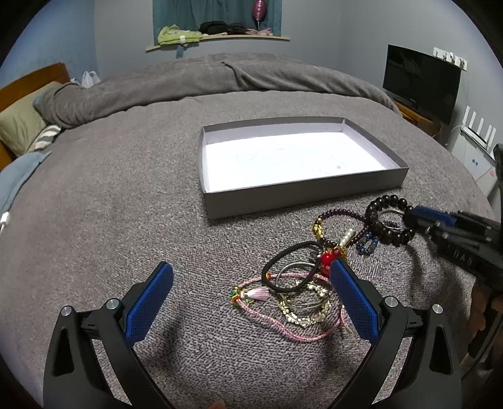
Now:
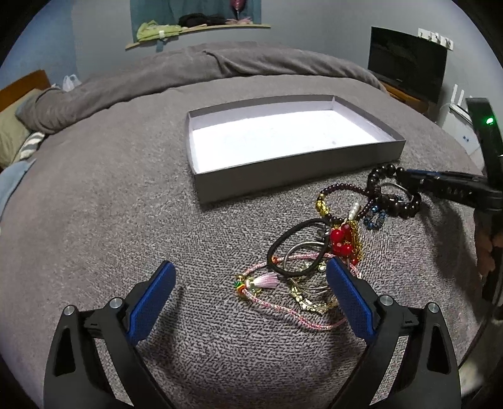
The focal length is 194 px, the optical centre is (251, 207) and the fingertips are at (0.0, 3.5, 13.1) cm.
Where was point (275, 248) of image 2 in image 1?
[271, 265]
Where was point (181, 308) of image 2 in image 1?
[182, 310]
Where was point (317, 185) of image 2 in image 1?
[317, 209]
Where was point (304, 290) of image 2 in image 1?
[290, 305]
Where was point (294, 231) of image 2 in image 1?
[289, 251]
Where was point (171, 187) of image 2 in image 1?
[182, 199]
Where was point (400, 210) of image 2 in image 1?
[392, 238]
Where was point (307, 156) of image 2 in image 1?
[311, 182]
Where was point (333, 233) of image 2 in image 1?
[324, 257]
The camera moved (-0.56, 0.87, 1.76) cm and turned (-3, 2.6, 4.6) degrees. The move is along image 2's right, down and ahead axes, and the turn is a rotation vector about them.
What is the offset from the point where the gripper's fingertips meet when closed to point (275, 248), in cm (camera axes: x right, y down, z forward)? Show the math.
Same point in image 1: (271, 265)
Lens distortion: small
Without the rotation = (271, 265) rotated by (3, -2.6, -4.6) degrees = (266, 252)
Parallax in x = 266 - 275 = -9 px, too small to triangulate
Depth: about 14.5 cm
Right of the camera = (x - centre x) * depth / focal length = (275 - 251) * 14.5 / 194 = 1.8 cm
Down from the camera = (y - centre y) * depth / focal length = (248 - 207) * 14.5 / 194 = 3.1 cm
Offset = (right, down, depth) - fingertips = (1.8, 3.1, 14.5) - (0.0, 3.5, 13.1) = (1.8, -0.4, 1.4) cm
Is that point where the fingertips would close? maybe
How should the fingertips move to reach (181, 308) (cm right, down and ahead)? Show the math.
Same point in image 1: (182, 310)
Lens distortion: too large to triangulate
Depth: about 11.4 cm
Right of the camera: about -4.8 cm
Down from the camera: about 6.9 cm
Offset = (right, down, depth) - fingertips = (-4.8, 6.9, 11.4) - (0.0, 3.5, 13.1) = (-4.8, 3.4, -1.7) cm
Is that point where the fingertips would close? no
